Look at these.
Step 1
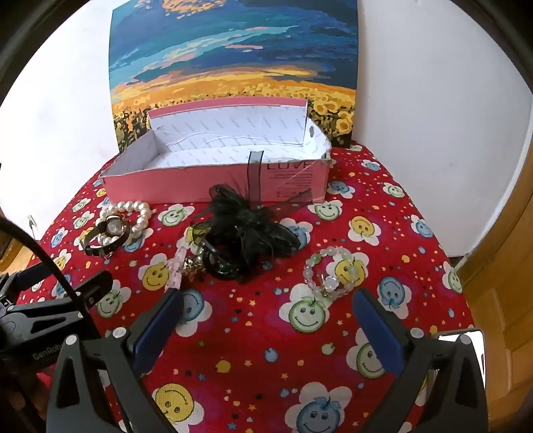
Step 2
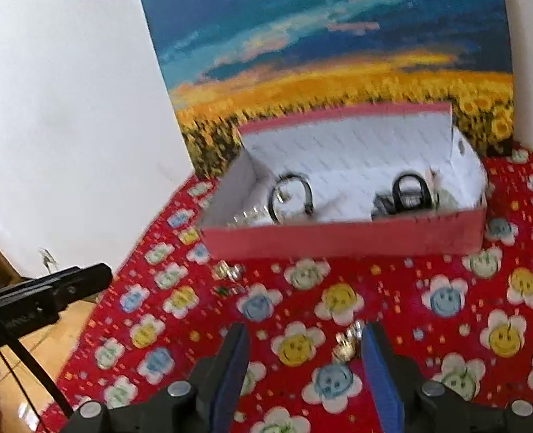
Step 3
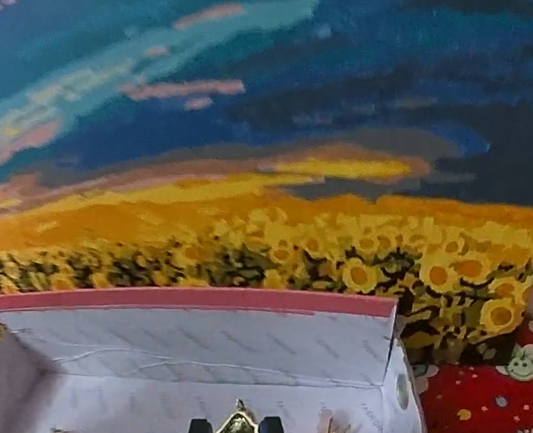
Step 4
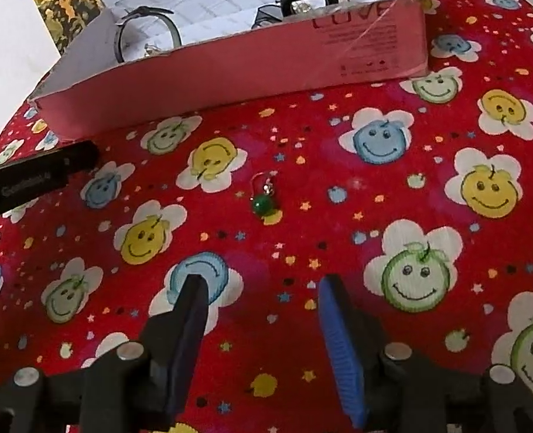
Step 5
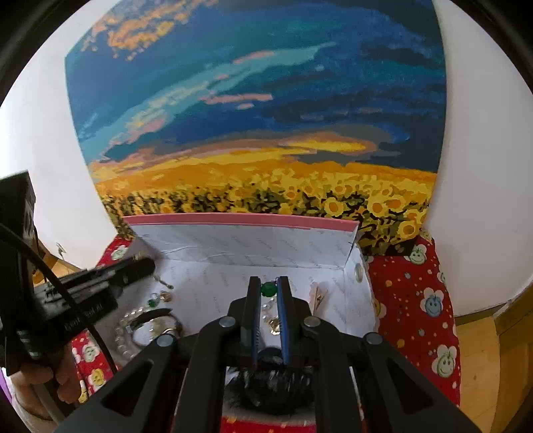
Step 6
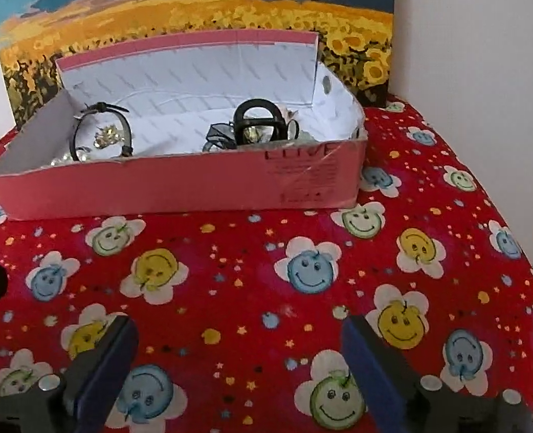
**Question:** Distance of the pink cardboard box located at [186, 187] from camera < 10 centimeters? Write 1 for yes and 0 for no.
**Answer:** 0

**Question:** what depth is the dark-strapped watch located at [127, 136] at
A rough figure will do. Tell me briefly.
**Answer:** About 24 centimeters.

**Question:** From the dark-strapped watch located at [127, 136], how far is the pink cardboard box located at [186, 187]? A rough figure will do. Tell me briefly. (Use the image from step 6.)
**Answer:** Straight line: 9 centimeters.

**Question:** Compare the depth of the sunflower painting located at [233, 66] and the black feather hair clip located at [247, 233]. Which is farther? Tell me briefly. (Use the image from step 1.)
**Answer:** The sunflower painting.

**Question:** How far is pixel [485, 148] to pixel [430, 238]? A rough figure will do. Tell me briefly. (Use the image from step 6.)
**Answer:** Approximately 40 centimeters.

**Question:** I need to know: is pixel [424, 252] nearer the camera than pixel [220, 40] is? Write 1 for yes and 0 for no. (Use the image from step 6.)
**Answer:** 1

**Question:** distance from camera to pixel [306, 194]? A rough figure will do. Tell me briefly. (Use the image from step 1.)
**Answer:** I'd say 21 centimeters.

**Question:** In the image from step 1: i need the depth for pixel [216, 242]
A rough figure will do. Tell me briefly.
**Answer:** I'd estimate 15 centimeters.

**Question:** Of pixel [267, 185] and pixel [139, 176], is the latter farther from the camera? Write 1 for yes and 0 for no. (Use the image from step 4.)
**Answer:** 1

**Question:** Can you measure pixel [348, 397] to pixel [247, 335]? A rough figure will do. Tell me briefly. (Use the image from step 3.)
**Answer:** ~8 centimeters

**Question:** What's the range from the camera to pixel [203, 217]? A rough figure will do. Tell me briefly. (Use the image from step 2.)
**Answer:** Pixel [203, 217] sits about 33 centimeters away.

